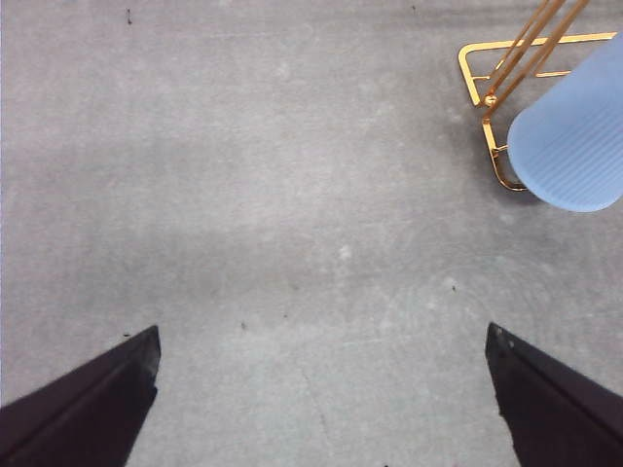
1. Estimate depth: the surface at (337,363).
0.290 meters
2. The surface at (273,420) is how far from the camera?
0.277 meters
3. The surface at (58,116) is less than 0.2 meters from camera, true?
No
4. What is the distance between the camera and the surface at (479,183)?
0.339 meters
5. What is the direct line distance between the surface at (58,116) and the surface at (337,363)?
0.268 meters
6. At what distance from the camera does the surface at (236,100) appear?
0.343 meters
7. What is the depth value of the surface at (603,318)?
0.315 meters
